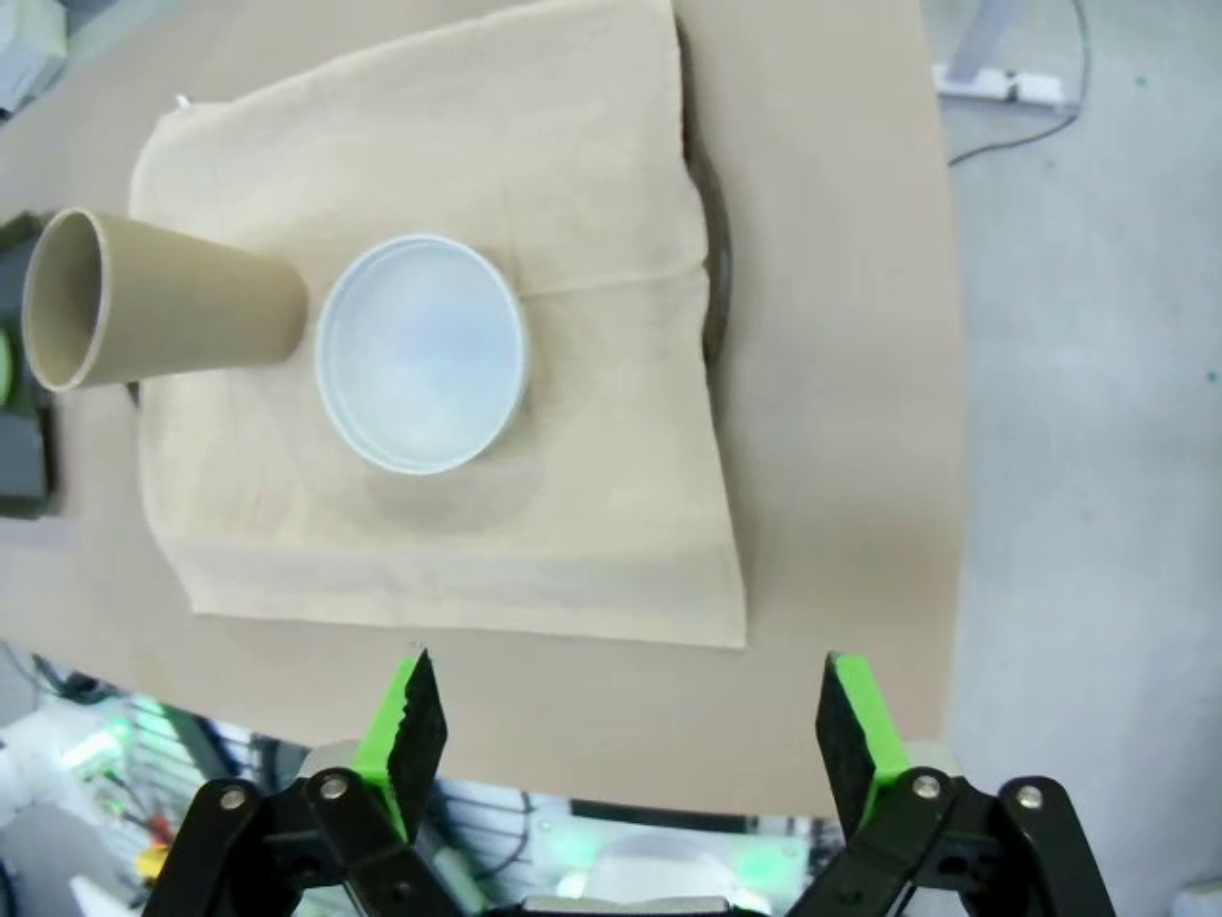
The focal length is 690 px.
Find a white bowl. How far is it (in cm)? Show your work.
Position in the image: (422, 354)
Endpoints: (421, 235), (421, 474)
Span in pixels = 474 - 235 = 239 px
Physical span ~ 11.6 cm
Distance = focal length * physical span / span in pixels = 690 * 11.6 / 239 = 33.5 cm
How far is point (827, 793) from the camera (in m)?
0.352
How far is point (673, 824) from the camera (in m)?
0.527
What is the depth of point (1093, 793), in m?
1.111
